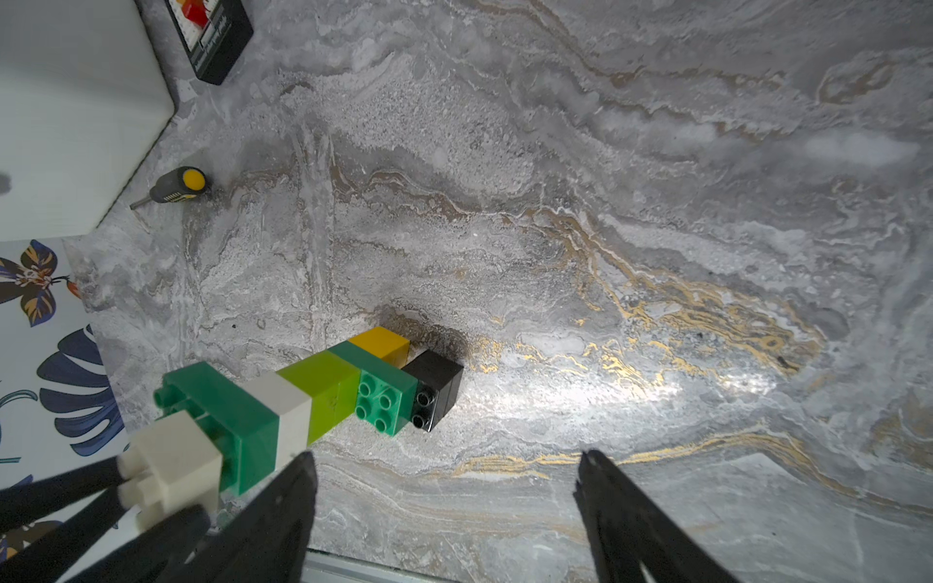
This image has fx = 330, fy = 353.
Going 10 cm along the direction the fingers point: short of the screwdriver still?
Yep
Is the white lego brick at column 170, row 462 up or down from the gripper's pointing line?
Down
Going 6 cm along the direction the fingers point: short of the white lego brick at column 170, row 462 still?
Nope
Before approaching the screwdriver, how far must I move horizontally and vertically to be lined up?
26.7 cm left; 2.8 cm up
